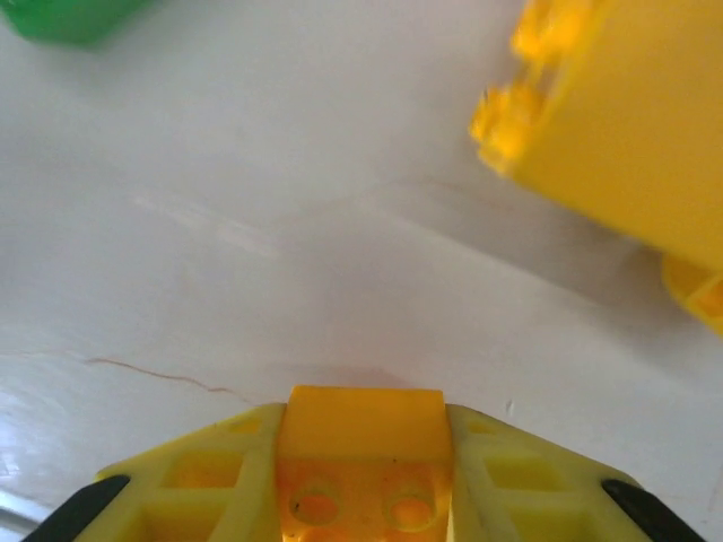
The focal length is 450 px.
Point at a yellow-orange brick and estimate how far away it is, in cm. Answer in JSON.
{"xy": [362, 435], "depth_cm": 8.0}
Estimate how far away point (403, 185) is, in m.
0.10
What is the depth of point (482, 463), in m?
0.07
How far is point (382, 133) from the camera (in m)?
0.09
